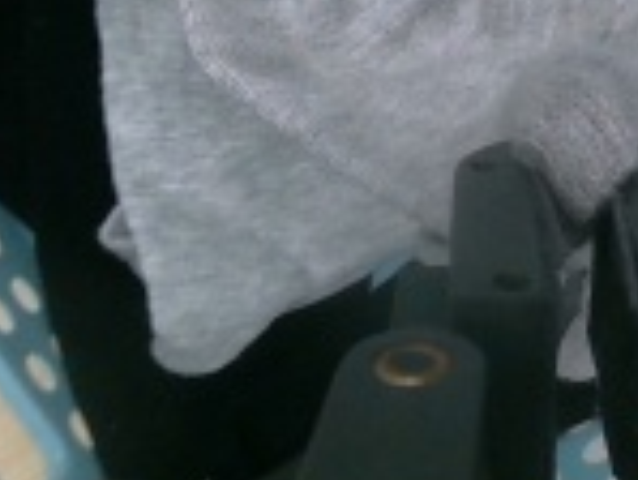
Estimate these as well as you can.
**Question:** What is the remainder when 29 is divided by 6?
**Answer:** The remainder is 5.

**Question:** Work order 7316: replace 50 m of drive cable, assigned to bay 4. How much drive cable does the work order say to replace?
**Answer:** 50 m

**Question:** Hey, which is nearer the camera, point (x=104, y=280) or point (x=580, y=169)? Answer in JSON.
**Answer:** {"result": "point (x=580, y=169)"}

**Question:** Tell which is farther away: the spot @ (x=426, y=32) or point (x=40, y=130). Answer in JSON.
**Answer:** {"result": "point (x=40, y=130)"}

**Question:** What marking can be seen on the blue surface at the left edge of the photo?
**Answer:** It has pale, roundish spots on it.

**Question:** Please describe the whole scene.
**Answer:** A soft grey fabric item fills much of the upper part of the view, with dark gripper parts in front of it at the lower right. Behind it is a very dark area, and bits of a blue surface with pale spots show near the edges. The picture is rather blurry.

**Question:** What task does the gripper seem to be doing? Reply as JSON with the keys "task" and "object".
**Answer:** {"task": "handling a piece of cloth", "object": "grey fabric item"}

